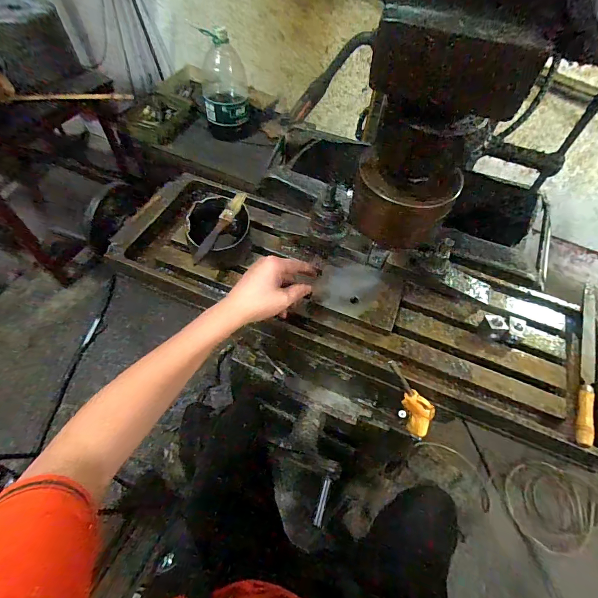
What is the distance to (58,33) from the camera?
1173 mm

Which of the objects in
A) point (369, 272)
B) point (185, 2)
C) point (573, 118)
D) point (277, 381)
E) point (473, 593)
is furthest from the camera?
point (185, 2)

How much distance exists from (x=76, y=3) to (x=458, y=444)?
237.6 centimetres

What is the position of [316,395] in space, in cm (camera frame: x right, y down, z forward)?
(3.2, 17.7, 62.6)

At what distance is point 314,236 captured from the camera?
0.548m

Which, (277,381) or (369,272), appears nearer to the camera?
(369,272)

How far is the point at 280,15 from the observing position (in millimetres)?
1396

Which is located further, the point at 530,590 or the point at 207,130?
the point at 207,130

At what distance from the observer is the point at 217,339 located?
378 millimetres

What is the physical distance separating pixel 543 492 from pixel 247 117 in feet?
5.964

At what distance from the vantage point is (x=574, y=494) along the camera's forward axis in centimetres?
116.7

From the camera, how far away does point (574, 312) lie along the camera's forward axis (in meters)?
0.556

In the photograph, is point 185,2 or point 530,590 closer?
point 530,590

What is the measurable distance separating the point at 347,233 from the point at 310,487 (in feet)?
1.495

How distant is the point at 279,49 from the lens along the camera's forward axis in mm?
1533

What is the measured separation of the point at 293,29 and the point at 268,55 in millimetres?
219

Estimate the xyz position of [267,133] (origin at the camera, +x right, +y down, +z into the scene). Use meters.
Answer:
(-0.140, -0.733, 1.516)

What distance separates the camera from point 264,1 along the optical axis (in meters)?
1.379

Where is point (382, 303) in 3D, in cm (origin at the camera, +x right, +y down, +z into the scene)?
(12.7, 0.7, 51.9)

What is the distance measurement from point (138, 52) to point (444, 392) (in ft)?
7.172

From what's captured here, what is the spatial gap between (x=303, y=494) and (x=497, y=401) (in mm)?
367

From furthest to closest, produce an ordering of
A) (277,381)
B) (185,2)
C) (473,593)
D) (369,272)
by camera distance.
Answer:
(185,2) > (473,593) > (277,381) > (369,272)

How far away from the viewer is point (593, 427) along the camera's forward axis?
440 mm
